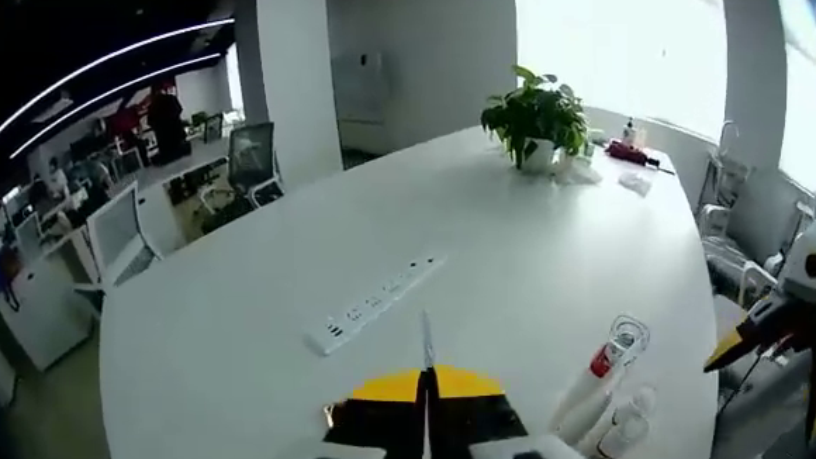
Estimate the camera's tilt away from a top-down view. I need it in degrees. 59°
